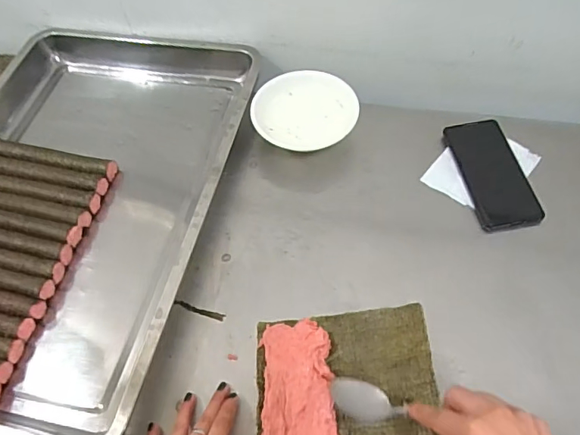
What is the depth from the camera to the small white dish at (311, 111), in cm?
69.0
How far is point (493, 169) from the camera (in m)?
0.637
